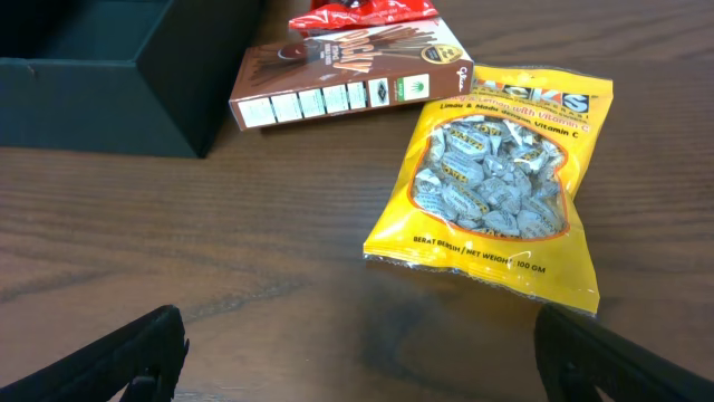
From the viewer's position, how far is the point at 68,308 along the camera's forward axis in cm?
19.4

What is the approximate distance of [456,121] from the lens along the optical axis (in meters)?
0.21

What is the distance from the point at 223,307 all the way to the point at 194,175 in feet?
0.30

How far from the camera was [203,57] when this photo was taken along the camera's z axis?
232 mm

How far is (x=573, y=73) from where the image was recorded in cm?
26.3

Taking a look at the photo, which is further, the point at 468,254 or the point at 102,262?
the point at 102,262

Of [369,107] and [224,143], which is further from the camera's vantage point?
[224,143]

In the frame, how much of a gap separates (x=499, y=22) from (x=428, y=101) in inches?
5.12

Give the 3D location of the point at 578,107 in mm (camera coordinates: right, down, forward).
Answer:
(137, -56, 219)

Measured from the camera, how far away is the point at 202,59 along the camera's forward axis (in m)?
0.23

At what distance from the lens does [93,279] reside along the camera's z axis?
20.2 cm

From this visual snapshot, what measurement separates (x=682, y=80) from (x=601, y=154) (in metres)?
0.10

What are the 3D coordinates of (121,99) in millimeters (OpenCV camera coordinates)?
(-128, -55, 197)

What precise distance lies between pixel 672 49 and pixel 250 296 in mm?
345

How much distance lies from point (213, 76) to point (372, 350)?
20.1 centimetres

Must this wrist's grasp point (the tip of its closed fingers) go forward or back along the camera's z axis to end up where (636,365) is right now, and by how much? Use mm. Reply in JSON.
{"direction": "back", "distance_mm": 32}

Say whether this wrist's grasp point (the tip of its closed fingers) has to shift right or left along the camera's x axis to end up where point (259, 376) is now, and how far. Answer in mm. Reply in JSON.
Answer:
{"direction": "left", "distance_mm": 45}

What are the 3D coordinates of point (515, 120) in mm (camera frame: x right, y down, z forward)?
(92, -45, 204)

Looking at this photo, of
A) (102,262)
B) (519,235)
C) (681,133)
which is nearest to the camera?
(519,235)

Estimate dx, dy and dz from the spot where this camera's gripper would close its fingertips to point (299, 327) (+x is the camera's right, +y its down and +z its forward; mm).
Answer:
(-27, 30, 88)

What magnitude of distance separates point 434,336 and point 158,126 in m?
0.19

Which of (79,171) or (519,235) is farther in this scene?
(79,171)

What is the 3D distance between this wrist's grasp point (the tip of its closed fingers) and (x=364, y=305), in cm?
9.4

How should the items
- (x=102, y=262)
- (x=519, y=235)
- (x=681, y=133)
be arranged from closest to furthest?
(x=519, y=235) → (x=102, y=262) → (x=681, y=133)

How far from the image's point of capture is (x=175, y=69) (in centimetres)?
20.6

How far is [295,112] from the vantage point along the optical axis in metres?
0.23

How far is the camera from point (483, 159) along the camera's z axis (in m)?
0.20
